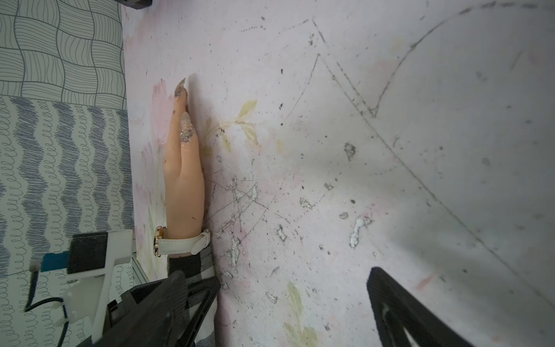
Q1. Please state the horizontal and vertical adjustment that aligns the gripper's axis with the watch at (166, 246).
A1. left: 12.9cm, down: 9.0cm

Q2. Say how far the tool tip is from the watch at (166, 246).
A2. 18.9cm

